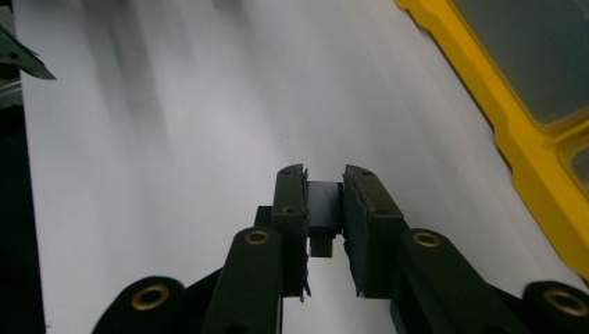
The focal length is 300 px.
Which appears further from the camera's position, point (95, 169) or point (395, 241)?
point (95, 169)

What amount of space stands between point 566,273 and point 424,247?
0.16 m

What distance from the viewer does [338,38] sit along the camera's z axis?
0.722 feet

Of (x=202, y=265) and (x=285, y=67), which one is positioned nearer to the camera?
(x=202, y=265)

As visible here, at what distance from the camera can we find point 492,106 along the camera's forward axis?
0.17m

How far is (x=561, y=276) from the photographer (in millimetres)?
162

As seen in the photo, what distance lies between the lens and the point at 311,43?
221 mm

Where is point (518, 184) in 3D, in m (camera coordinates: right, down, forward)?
(0.129, 0.010, 0.172)

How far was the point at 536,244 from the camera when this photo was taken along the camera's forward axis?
16.8 centimetres

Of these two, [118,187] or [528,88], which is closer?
[528,88]

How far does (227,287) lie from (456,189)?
16.7 cm

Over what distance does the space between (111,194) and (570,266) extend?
0.27m

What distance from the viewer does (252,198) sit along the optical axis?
0.19m

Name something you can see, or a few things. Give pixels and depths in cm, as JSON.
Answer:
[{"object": "small dark block", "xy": [322, 209], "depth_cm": 9.2}]

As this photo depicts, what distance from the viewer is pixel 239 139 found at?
20.2cm

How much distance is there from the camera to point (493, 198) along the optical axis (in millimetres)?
177

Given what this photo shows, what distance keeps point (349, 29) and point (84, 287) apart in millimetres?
244

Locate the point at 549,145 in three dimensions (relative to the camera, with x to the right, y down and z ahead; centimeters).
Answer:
(13.2, -1.1, 15.5)
